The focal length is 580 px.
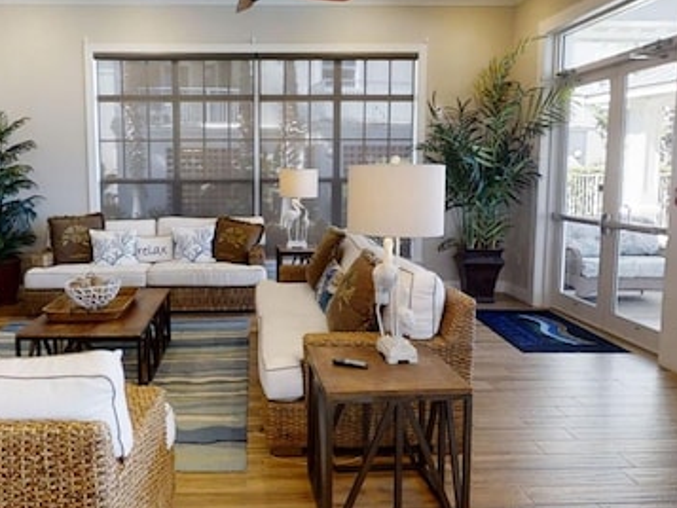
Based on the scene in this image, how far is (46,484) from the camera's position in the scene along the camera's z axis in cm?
123

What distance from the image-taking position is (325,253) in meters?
3.97

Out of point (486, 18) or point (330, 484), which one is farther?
point (486, 18)

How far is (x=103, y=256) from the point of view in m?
5.09

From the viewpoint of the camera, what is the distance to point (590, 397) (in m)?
3.65

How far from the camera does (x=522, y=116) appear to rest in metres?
6.00

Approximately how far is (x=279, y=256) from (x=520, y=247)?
105 inches

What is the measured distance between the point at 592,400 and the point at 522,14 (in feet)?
13.6

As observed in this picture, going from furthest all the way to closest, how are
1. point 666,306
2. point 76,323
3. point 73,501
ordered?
point 666,306 > point 76,323 > point 73,501

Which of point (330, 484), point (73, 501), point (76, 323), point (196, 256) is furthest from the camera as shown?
point (196, 256)

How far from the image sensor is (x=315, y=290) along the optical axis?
399 cm

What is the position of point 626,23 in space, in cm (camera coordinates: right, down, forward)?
(223, -183, 484)

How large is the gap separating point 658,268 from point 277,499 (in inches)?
138

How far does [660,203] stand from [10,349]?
4.86 m

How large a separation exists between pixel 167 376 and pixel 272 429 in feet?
3.84

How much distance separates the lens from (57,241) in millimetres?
5089

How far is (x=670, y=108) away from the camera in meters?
4.36

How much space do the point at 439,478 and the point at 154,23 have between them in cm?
523

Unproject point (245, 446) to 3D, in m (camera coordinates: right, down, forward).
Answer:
(-0.46, 0.92, 2.79)

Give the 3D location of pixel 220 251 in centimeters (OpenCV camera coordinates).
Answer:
(-114, -3, 540)

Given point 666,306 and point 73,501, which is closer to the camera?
point 73,501

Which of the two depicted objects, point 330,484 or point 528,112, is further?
point 528,112

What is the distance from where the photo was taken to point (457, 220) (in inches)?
254
